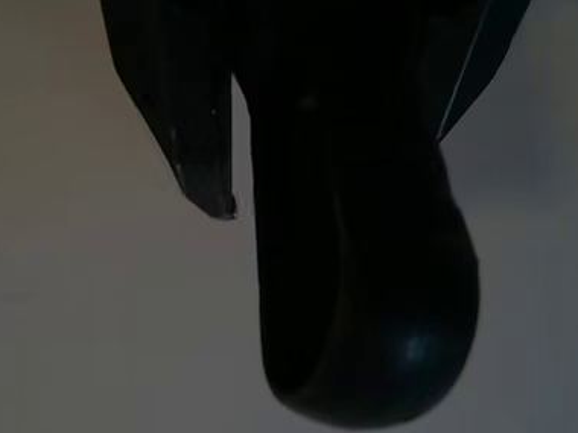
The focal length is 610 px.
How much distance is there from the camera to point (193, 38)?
66 millimetres

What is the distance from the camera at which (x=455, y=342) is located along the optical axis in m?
0.062

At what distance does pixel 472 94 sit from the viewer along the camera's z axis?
0.261ft

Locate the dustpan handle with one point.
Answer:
(356, 266)

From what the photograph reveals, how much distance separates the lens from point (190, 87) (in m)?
0.071

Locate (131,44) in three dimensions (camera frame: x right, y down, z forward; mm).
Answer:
(-18, -20, 69)

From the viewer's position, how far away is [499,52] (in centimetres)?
7.6

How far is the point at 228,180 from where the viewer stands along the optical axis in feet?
0.294

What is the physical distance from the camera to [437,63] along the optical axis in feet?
0.247

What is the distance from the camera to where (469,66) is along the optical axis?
75mm

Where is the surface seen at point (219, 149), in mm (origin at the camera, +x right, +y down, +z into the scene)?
(-10, -9, 81)

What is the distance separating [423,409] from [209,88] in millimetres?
44
